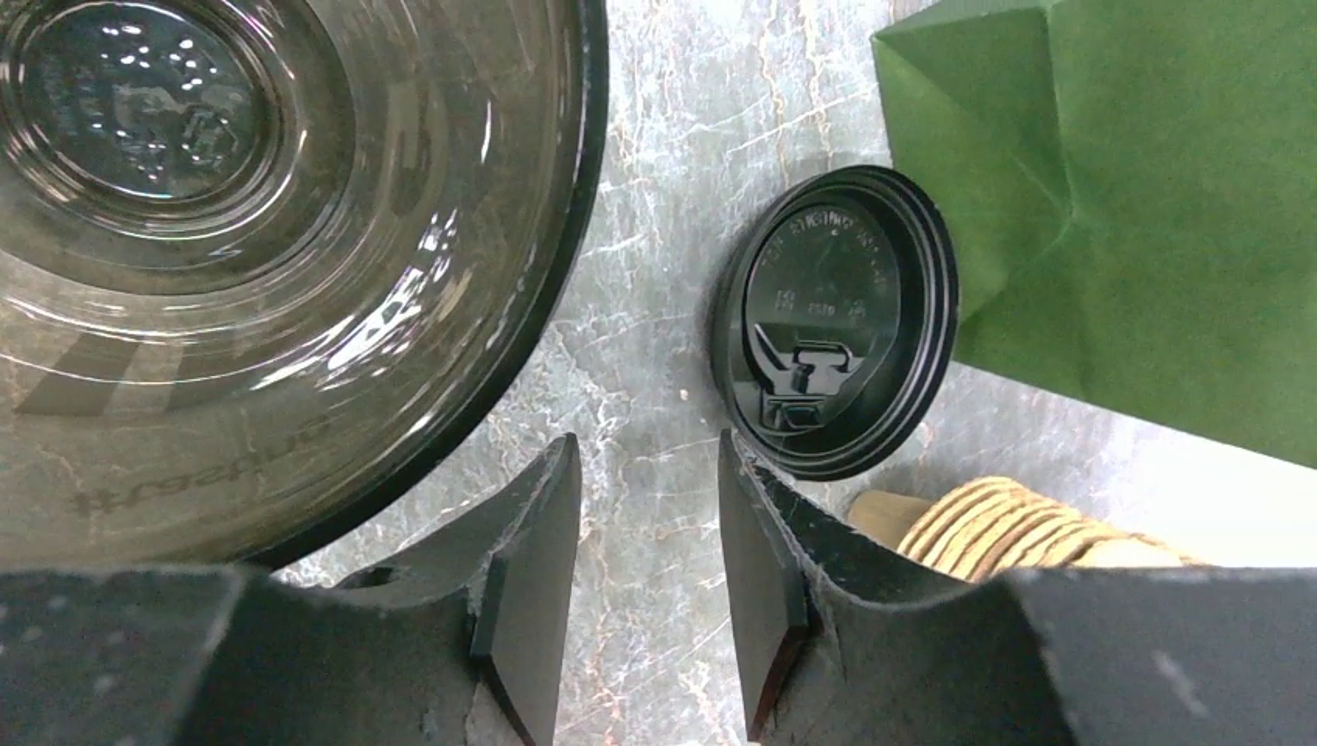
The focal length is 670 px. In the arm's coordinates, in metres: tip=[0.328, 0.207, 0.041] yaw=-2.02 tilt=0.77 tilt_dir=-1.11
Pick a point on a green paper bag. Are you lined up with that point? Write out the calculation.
Green paper bag: at (1151, 204)
Spot straight below the gripper: (582, 404)
Gap right in the picture ≈ 0.108 m
Gap up in the picture ≈ 0.052 m
Picture right, in the arm's axes = (cos(yaw), sin(yaw)) = (cos(-2.02), sin(-2.02)) = (-0.434, -0.901)
Picture up, in the arm's axes = (-sin(yaw), cos(yaw)) = (0.901, -0.434)
Move = gap right * picture right + gap up * picture up = 0.108 * (-0.434, -0.901) + 0.052 * (0.901, -0.434) = (0.000, -0.120) m
Target = tip + move = (0.328, 0.207) + (0.000, -0.120) = (0.328, 0.087) m
Length of the move = sqrt(0.000^2 + (-0.120)^2) = 0.120 m
Lined up (within 0.02 m)? 0.120 >= 0.02, so no
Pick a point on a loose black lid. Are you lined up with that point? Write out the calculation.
Loose black lid: at (833, 319)
Spot straight below the gripper: (582, 404)
Gap right in the picture ≈ 0.083 m
Gap up in the picture ≈ 0.014 m
Picture right, in the arm's axes = (cos(yaw), sin(yaw)) = (cos(-2.02), sin(-2.02)) = (-0.434, -0.901)
Picture up, in the arm's axes = (-sin(yaw), cos(yaw)) = (0.901, -0.434)
Move = gap right * picture right + gap up * picture up = 0.083 * (-0.434, -0.901) + 0.014 * (0.901, -0.434) = (-0.023, -0.081) m
Target = tip + move = (0.328, 0.207) + (-0.023, -0.081) = (0.305, 0.126) m
Length of the move = sqrt((-0.023)^2 + (-0.081)^2) = 0.084 m
Lined up (within 0.02 m)? 0.084 >= 0.02, so no
